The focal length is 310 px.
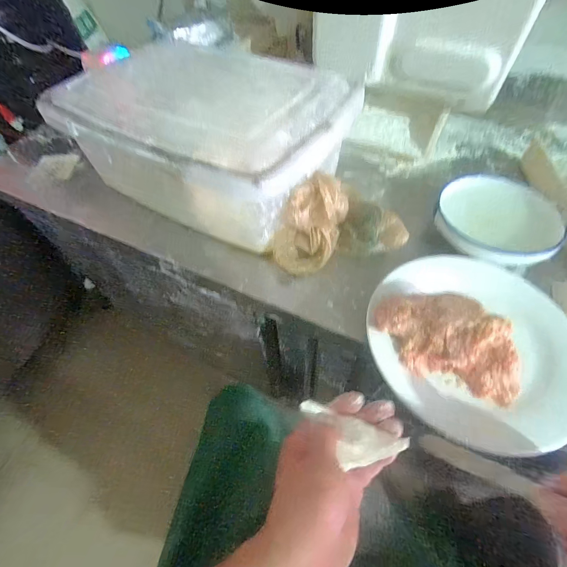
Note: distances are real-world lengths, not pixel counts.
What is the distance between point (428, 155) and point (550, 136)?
0.263 meters

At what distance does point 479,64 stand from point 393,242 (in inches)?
11.68

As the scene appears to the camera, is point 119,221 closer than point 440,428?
No

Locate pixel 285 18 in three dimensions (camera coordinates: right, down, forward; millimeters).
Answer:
(3, -585, 685)

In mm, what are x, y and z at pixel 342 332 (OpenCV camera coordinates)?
(72, 60, 380)

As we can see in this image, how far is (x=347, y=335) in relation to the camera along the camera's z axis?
0.380 m

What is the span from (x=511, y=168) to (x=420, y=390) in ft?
1.538

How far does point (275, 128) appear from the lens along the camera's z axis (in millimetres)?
359

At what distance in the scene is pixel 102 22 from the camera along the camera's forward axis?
3.712ft

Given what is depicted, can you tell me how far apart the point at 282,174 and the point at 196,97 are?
16.4 centimetres

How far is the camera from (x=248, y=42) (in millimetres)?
691

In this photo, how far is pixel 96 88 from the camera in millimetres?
435

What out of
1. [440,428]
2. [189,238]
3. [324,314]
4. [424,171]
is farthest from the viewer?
[424,171]

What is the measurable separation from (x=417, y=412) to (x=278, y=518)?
0.158 m

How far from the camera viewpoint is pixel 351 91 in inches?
16.66

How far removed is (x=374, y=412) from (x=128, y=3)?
1634 millimetres

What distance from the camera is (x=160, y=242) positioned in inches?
18.93

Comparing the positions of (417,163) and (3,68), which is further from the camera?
(3,68)

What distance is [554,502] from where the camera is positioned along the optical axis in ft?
0.702

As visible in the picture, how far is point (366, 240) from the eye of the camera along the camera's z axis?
0.414 metres

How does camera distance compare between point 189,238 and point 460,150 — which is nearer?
point 189,238

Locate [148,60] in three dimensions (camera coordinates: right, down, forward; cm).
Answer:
(-20.7, -34.3, 47.5)

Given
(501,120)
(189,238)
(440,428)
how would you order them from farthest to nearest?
(501,120) → (189,238) → (440,428)
